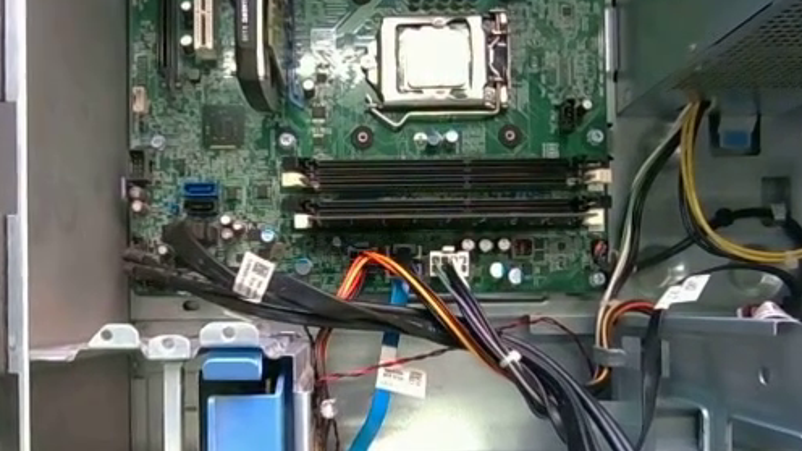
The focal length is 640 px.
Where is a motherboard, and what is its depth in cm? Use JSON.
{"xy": [356, 83], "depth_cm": 32.5}
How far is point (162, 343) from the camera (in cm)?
18.6
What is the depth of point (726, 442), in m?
0.225
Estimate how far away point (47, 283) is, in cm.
23.9
